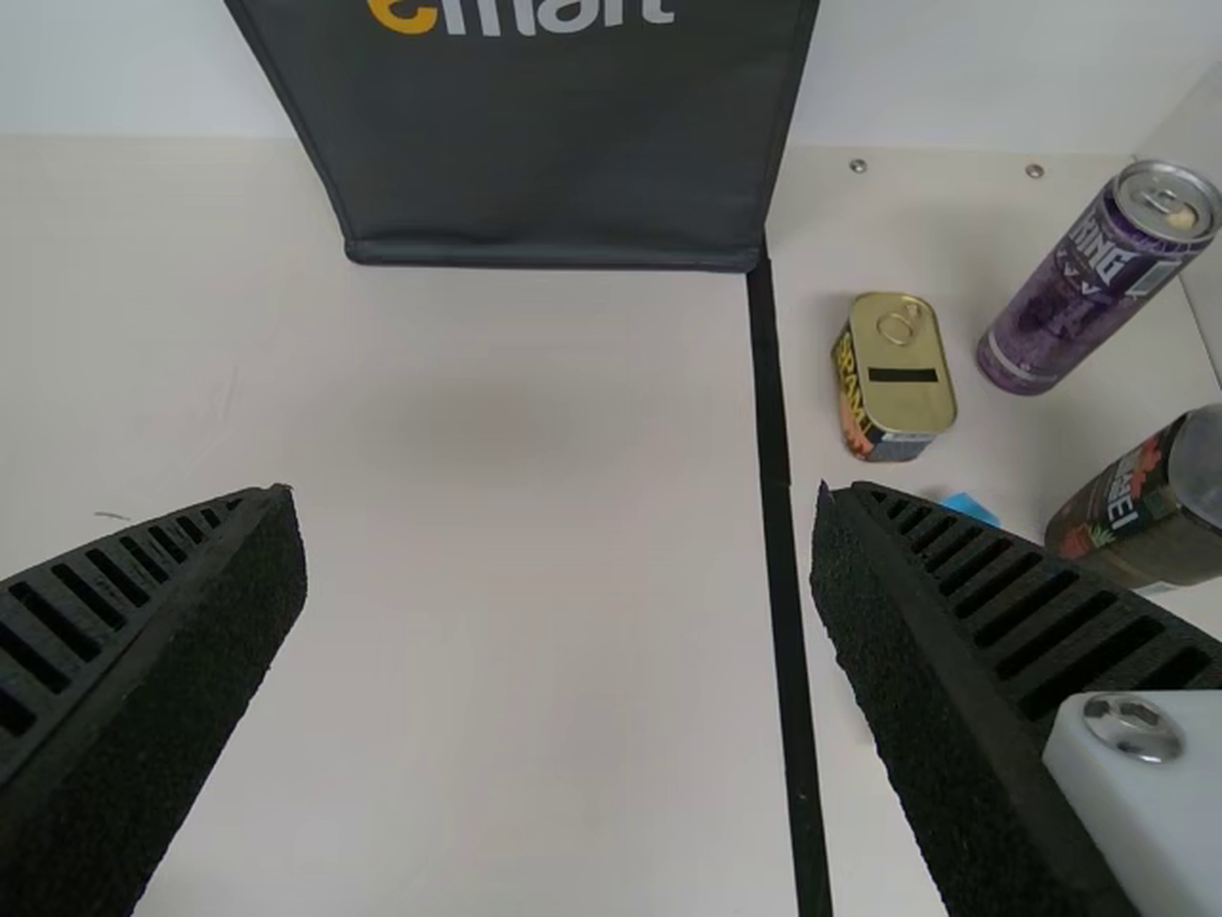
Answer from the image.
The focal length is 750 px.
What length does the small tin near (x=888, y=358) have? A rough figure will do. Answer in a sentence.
I'd guess 11 centimeters.
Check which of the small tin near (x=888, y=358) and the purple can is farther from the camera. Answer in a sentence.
The small tin is more distant.
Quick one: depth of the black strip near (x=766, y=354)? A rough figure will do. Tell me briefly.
Estimated at 52 centimeters.
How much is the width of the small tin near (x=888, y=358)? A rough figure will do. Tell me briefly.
Maybe 6 centimeters.
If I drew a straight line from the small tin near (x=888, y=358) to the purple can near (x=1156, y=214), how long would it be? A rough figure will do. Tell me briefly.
Looks like 15 centimeters.
